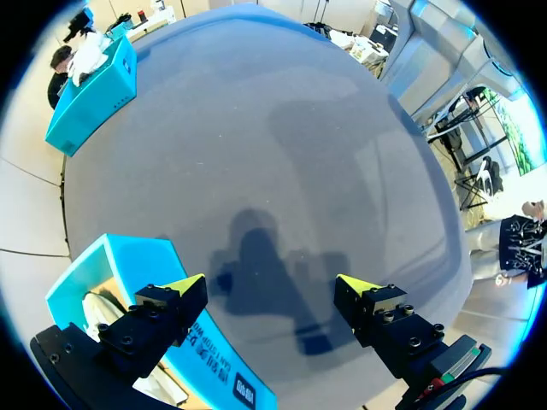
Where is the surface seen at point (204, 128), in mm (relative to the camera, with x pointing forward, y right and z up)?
(297, -125, 150)

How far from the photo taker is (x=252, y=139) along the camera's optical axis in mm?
296

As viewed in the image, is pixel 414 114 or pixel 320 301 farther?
pixel 414 114

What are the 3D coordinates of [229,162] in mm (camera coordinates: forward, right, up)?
(286, -70, 77)

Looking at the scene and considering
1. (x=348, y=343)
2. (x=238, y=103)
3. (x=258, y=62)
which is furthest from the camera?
(x=258, y=62)

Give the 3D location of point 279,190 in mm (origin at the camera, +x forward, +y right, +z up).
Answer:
(282, 11, 30)

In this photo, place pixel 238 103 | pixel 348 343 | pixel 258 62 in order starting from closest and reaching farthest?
pixel 348 343
pixel 238 103
pixel 258 62

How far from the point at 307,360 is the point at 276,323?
10.5 centimetres

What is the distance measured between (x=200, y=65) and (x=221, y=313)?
22.15 inches

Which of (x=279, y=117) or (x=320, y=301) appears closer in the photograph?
(x=320, y=301)

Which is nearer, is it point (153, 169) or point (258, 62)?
point (153, 169)

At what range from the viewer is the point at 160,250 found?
0.698ft

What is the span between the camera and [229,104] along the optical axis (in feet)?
1.017

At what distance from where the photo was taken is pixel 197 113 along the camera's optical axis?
303 millimetres

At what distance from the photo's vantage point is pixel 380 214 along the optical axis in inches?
11.23

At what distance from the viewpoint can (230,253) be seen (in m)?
0.260

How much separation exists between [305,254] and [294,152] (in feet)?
0.556

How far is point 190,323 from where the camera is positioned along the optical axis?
0.077 metres

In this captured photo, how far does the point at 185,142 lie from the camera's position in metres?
0.290

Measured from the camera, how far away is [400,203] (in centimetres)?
29.2

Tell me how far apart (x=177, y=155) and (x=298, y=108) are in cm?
24.9

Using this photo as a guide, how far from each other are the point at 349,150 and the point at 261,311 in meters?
0.317

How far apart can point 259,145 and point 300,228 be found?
0.505 feet
